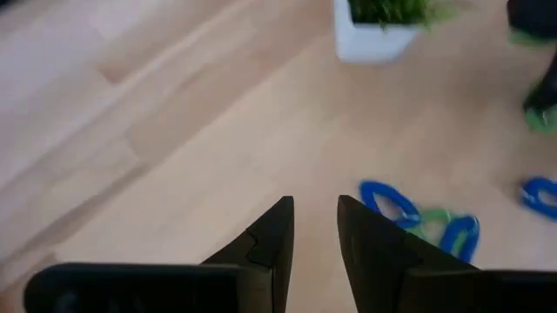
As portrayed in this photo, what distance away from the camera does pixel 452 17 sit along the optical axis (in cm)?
33.4

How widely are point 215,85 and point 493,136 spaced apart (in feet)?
0.99

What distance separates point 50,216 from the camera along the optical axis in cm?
25.1

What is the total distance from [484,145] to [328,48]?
7.77 inches

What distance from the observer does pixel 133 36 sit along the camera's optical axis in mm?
295

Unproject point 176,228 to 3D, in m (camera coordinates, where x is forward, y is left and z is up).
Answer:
(0.257, 0.096, -0.063)

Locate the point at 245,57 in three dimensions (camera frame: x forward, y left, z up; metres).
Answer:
(0.300, 0.037, 0.109)

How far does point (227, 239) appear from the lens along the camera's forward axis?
25.8 cm

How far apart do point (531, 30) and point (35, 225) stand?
46.6cm

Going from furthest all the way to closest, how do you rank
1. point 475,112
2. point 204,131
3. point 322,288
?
point 475,112 > point 204,131 > point 322,288

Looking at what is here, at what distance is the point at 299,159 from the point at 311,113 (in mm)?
51

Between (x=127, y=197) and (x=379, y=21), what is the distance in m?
0.27

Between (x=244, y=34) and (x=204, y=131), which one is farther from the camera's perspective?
(x=244, y=34)

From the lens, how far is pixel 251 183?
0.889 ft

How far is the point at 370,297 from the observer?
72 millimetres

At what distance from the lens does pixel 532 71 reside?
0.32 metres

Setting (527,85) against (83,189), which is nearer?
(83,189)

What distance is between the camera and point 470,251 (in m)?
0.26

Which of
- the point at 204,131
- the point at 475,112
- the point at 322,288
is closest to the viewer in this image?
the point at 322,288

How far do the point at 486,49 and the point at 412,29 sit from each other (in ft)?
0.49

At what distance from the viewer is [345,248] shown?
3.56 inches

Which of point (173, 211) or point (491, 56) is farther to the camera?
point (491, 56)

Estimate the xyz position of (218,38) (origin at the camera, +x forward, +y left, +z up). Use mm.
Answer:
(303, 68, 131)
